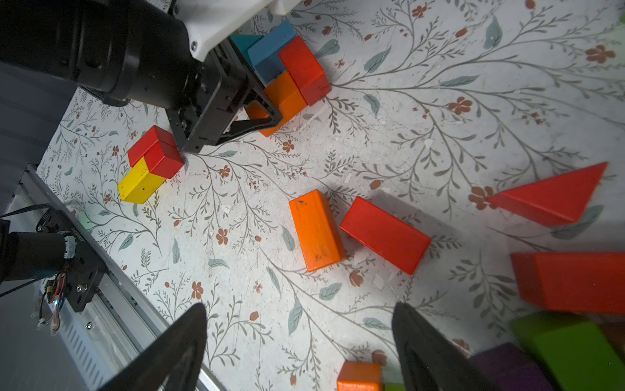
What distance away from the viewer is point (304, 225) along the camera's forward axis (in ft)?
0.616

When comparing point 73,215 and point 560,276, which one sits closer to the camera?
point 560,276

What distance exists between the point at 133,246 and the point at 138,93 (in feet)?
0.799

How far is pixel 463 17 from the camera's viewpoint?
20.4cm

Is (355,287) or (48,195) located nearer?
(355,287)

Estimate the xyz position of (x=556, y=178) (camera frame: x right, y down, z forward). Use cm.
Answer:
(15.6, -0.8, 13.5)

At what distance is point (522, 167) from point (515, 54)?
0.091 metres

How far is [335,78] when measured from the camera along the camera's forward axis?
241mm

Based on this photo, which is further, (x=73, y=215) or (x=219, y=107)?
(x=73, y=215)

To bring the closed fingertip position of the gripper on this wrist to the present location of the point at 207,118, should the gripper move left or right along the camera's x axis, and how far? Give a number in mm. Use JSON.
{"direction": "left", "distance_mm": 71}

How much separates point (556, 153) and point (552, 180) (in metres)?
0.043

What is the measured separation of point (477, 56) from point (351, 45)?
4.65 inches

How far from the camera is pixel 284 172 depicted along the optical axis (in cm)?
24.0

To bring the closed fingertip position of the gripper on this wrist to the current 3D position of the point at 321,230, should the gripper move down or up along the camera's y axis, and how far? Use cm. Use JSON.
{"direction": "up", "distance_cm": 2.1}

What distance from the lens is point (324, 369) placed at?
0.611 ft

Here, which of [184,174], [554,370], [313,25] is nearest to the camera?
[554,370]

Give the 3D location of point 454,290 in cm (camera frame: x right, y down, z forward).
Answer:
(11.5, 6.9, 16.5)

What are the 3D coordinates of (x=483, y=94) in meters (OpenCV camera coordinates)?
(0.153, -0.076, 0.184)

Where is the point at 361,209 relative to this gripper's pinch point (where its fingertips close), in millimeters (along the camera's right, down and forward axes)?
(46, -37, 79)

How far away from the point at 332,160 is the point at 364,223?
0.075 meters

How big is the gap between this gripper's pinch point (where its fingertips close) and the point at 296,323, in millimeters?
125

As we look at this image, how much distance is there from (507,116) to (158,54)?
25.8 centimetres

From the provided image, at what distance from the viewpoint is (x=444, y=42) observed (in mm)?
206

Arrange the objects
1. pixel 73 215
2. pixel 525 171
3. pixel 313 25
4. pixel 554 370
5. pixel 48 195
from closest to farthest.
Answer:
pixel 554 370, pixel 525 171, pixel 313 25, pixel 73 215, pixel 48 195

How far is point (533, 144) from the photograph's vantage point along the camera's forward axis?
0.165 metres

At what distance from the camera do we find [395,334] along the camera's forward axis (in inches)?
3.77

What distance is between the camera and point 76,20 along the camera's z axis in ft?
0.360
